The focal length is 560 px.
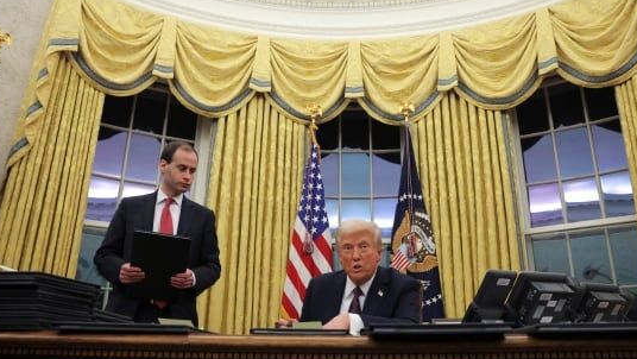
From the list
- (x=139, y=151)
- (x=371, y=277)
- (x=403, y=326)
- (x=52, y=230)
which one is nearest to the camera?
(x=403, y=326)

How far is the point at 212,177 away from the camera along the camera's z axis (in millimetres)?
5095

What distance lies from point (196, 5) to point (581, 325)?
17.5 feet

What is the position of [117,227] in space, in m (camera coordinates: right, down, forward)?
(-0.88, 0.21, 2.46)

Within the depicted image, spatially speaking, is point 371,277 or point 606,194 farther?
point 606,194

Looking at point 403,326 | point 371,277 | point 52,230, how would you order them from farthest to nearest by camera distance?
point 52,230 > point 371,277 > point 403,326

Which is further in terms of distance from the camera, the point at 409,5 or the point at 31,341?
the point at 409,5

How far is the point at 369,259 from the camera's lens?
2264 mm

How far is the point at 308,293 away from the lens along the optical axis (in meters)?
2.48

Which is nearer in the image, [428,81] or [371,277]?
[371,277]

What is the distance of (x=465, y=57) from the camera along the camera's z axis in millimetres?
5405

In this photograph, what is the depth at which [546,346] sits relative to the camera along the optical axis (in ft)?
3.84

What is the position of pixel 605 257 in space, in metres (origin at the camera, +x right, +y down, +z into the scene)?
(2.44, 0.66, 4.67)

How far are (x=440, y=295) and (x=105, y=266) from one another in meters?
3.01

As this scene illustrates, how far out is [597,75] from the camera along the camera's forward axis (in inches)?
189

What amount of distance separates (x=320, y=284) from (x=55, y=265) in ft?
9.05

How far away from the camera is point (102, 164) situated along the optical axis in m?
5.23

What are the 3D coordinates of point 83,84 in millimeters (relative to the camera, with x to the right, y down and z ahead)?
(-2066, -832, 4944)

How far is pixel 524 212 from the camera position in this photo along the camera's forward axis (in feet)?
16.6

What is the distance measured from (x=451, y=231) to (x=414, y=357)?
12.5ft

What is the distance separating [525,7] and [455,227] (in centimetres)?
235

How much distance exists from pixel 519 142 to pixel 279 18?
2.79m

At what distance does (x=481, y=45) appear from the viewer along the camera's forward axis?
211 inches
